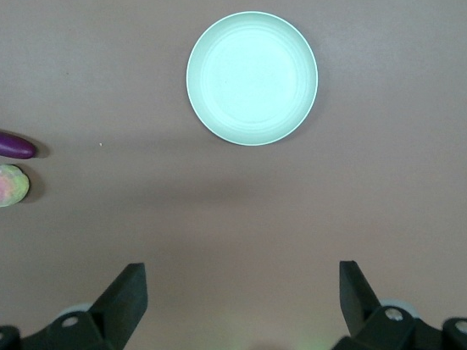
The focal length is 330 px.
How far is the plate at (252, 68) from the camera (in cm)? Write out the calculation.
Real span ≈ 22.3 cm
Edge pixels: (252, 12), (252, 145)
Span in pixels = 145 − 12 = 133 px
Distance = focal length × real span / span in pixels = 330 × 22.3 / 133 = 55.3 cm
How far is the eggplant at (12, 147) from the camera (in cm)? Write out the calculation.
Real span ≈ 3.8 cm
Edge pixels: (10, 156), (15, 136)
Span in pixels = √((15 − 10)² + (156 − 136)²) = 21 px
Distance = focal length × real span / span in pixels = 330 × 3.8 / 21 = 59.7 cm
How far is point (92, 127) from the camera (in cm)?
60.7
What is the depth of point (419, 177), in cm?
59.7
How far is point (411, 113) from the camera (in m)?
0.576
